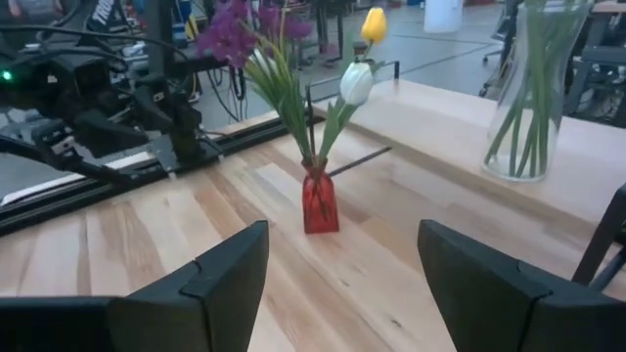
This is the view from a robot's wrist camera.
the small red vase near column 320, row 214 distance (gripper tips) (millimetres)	350
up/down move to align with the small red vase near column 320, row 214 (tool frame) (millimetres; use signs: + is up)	-155
